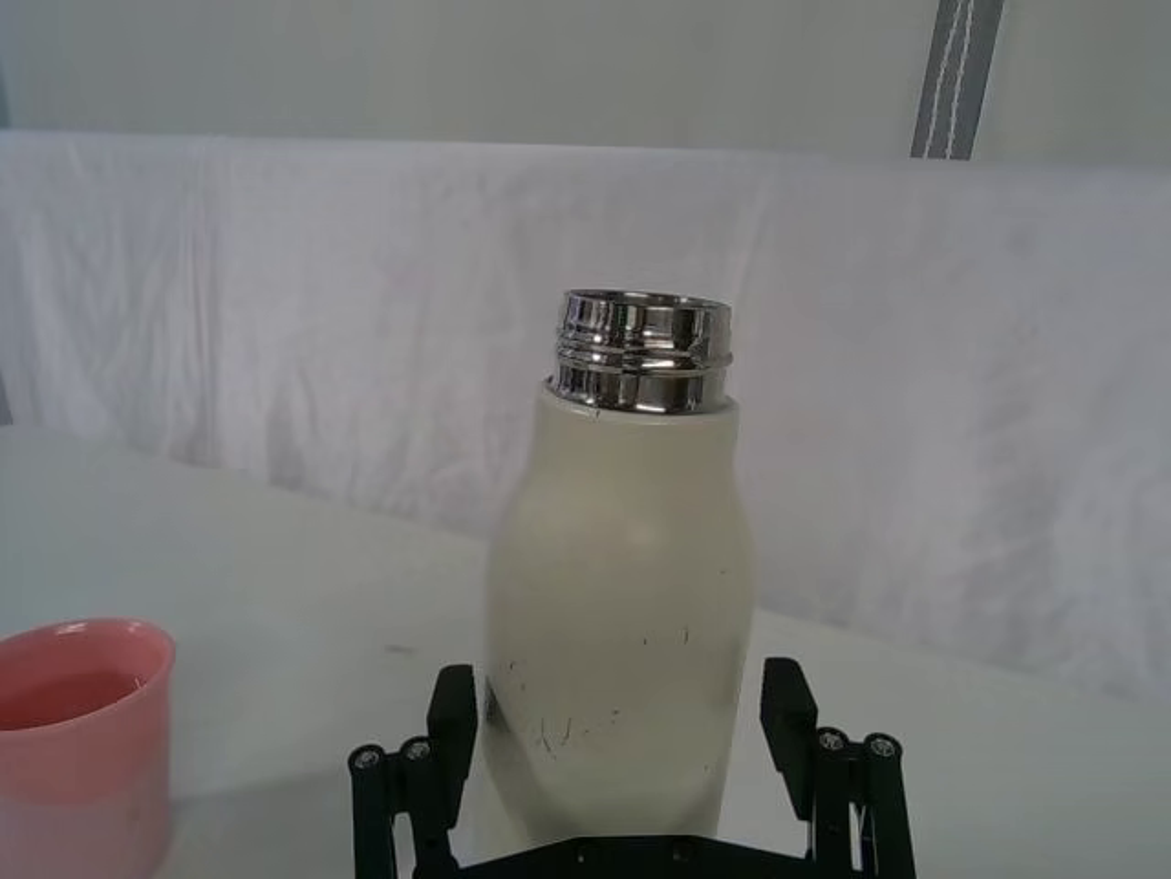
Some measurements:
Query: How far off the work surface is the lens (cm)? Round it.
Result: 23 cm
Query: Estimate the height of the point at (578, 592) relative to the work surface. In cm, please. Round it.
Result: 17 cm
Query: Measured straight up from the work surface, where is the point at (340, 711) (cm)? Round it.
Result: 0 cm
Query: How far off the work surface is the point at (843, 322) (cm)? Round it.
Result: 20 cm
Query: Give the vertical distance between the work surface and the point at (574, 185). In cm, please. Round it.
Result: 28 cm
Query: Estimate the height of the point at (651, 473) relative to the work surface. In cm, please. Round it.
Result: 19 cm
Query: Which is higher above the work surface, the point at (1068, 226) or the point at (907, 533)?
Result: The point at (1068, 226)
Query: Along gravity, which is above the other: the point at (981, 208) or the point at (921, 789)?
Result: The point at (981, 208)
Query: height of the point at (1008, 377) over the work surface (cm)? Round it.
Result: 17 cm
